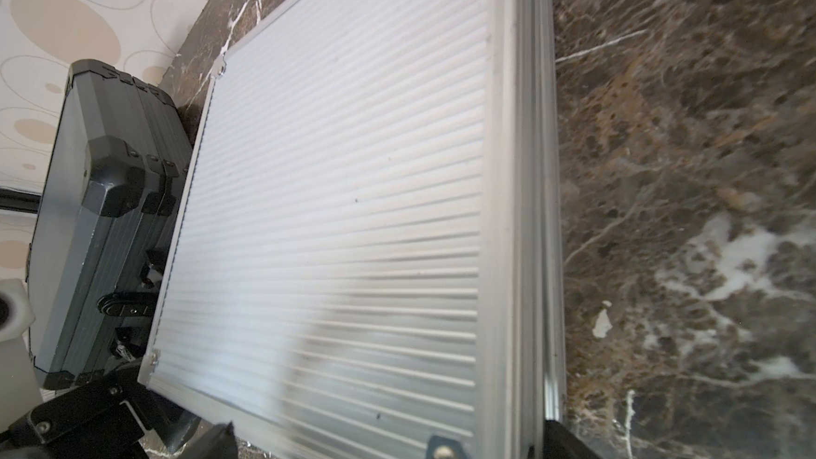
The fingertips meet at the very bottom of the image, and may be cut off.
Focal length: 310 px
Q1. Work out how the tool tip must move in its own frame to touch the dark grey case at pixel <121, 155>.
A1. Measured from the fingertips in the gripper's frame, the dark grey case at pixel <121, 155> lies 23.4 cm left, 4.3 cm up and 22.0 cm forward.

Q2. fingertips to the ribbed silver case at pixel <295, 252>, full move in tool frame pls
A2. In the end effector's own frame, reaching the ribbed silver case at pixel <295, 252> takes a move of 4.0 cm left, 3.1 cm up and 6.0 cm forward.

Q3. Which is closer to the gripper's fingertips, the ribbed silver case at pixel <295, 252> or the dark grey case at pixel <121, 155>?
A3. Of the ribbed silver case at pixel <295, 252> and the dark grey case at pixel <121, 155>, the one with less distance to the fingertips is the ribbed silver case.

